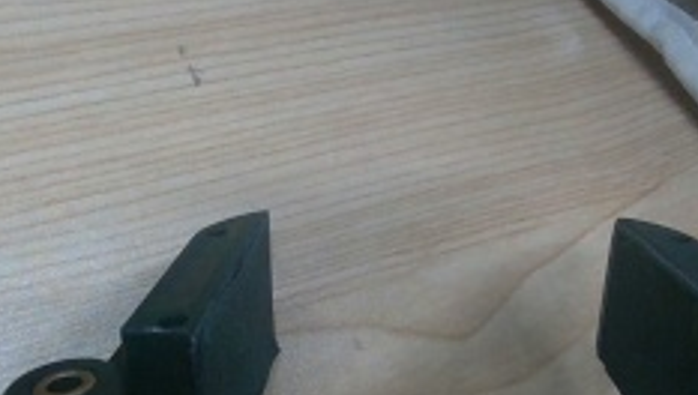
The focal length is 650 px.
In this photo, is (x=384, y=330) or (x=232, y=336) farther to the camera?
(x=384, y=330)

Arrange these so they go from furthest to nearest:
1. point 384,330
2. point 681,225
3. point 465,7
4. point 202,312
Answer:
point 465,7 → point 681,225 → point 384,330 → point 202,312

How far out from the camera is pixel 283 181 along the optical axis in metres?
0.126

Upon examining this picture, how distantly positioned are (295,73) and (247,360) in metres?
0.077

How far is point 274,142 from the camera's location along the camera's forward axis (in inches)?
5.14

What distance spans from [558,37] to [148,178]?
101mm

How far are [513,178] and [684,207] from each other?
3.7 centimetres

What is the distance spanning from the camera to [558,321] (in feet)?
0.379

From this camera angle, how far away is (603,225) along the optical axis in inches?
5.06

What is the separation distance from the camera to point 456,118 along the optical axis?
14.0 centimetres

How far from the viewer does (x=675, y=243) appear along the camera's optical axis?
8.6 cm

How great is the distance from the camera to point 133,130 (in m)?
0.128

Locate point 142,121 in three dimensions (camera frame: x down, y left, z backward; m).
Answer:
(-0.015, 0.040, -0.130)

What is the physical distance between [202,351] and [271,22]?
0.099 meters

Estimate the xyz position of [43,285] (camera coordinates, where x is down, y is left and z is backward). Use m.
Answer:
(0.015, 0.050, -0.109)

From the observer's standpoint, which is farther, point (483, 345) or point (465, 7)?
point (465, 7)

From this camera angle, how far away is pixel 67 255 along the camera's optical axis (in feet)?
0.367

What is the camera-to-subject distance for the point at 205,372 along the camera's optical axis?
0.067 m

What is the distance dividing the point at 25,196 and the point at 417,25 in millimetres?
91

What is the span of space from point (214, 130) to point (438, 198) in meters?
0.046

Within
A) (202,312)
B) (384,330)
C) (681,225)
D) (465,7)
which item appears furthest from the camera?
(465,7)

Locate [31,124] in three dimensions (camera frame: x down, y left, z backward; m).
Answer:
(-0.014, 0.059, -0.126)

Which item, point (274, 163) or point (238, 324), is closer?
point (238, 324)
